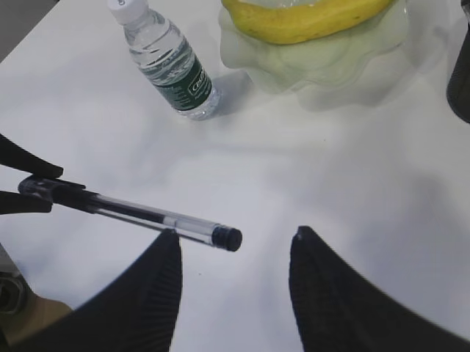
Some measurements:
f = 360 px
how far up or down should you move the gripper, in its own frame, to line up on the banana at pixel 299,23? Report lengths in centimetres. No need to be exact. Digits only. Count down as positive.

-4

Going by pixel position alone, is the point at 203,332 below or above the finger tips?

below

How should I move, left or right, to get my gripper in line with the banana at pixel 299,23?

right

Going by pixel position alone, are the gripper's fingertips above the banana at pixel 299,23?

no

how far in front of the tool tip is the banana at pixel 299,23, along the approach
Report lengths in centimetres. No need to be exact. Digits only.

36

